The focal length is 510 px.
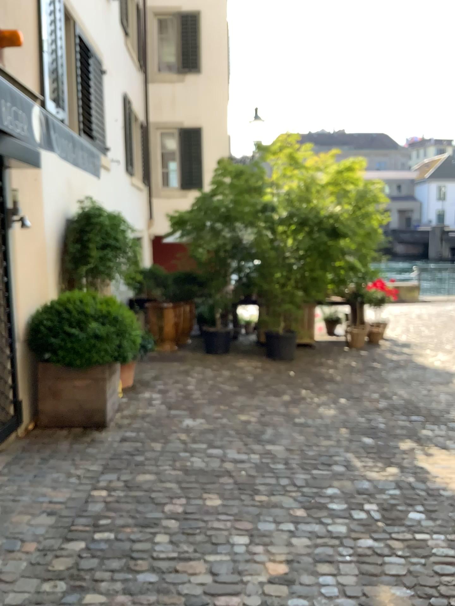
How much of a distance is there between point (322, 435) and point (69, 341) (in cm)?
222

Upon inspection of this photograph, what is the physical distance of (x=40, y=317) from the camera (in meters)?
4.23

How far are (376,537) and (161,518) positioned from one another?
1147 millimetres

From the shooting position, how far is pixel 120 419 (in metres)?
4.53

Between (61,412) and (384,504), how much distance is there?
2.66 meters

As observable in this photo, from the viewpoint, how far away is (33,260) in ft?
14.1

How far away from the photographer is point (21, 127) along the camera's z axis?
7.43 ft

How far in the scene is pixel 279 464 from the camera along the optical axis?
3.61 metres

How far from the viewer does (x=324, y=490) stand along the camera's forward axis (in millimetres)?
3209

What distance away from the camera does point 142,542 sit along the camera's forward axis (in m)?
2.55

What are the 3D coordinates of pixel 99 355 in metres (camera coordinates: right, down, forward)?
(-1.07, 0.45, 4.23)

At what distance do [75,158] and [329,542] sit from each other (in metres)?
2.61

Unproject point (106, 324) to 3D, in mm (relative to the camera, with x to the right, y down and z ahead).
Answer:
(-1026, 195, 4316)

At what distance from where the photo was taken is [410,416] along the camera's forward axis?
15.8 feet

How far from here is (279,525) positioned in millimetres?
2756

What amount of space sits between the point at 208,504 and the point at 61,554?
868mm

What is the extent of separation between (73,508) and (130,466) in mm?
651

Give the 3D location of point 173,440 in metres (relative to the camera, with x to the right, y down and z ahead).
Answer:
(-0.43, 1.09, 4.02)
